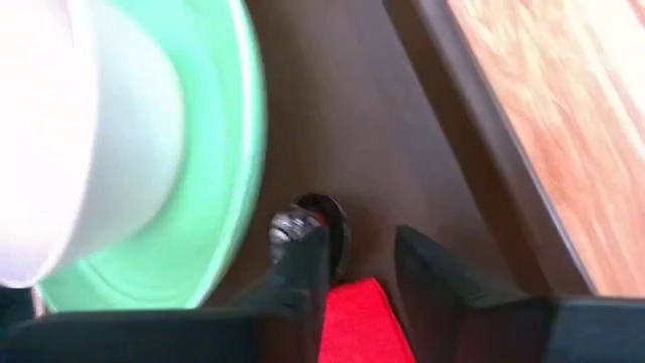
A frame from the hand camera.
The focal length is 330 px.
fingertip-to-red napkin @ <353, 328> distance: 6 cm.
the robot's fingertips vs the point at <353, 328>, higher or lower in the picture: Higher.
